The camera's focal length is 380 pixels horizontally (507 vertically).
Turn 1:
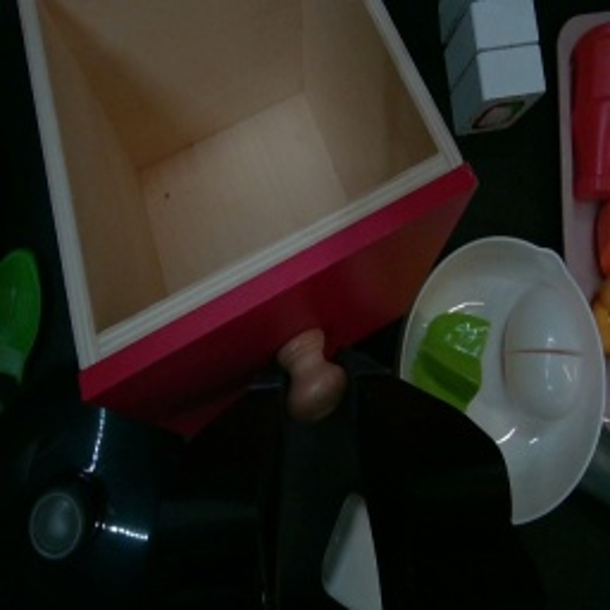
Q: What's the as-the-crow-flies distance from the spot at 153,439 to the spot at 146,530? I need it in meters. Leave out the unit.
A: 0.038
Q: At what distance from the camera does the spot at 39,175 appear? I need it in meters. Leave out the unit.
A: 0.217
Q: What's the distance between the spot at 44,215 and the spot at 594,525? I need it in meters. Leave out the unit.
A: 0.357
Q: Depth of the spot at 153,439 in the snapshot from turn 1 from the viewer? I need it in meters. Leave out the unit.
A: 0.213
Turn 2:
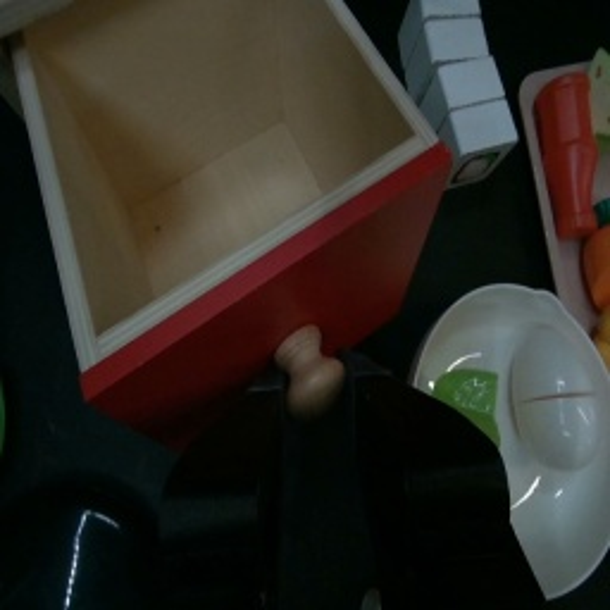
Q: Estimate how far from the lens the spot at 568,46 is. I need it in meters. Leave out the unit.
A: 0.264
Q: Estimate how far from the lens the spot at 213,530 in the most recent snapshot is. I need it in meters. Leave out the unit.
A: 0.070
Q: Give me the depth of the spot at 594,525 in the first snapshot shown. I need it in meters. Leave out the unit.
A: 0.224
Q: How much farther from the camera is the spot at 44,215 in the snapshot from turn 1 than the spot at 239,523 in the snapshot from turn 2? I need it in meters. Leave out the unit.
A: 0.146
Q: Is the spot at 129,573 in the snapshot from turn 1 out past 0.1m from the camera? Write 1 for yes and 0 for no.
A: 1
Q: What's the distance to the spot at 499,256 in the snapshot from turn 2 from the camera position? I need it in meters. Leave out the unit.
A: 0.234
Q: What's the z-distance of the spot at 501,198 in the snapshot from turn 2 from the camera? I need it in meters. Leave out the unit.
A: 0.240
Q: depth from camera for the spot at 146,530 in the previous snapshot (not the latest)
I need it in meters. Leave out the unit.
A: 0.210
